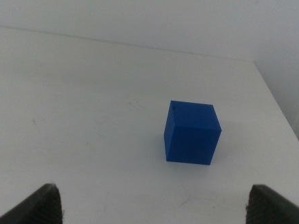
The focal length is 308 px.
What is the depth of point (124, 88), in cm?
48.2
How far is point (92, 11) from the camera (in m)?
0.586
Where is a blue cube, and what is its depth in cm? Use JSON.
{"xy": [192, 133], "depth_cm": 33.0}
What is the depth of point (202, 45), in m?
0.619
